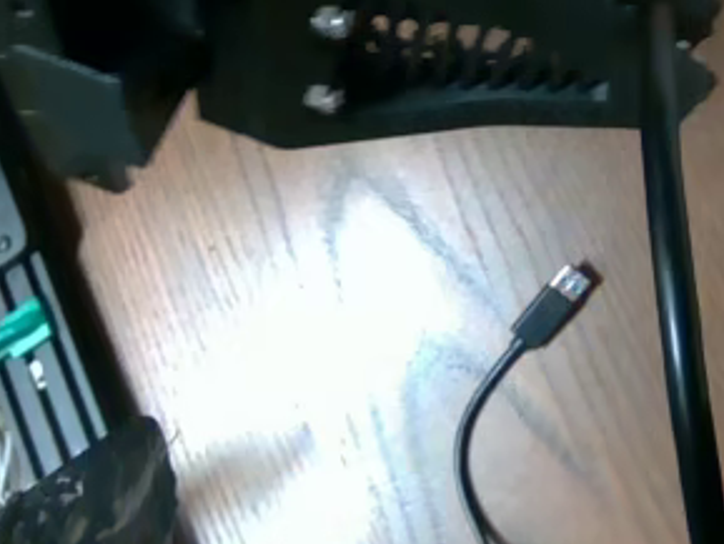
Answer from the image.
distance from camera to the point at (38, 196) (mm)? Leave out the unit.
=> 472
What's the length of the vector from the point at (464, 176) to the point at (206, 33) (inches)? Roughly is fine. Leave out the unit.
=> 10
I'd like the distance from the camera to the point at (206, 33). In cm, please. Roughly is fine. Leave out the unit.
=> 12
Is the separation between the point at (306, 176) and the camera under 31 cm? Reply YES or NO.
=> NO
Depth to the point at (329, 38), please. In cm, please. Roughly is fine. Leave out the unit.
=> 13
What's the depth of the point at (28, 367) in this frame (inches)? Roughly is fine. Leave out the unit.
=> 18
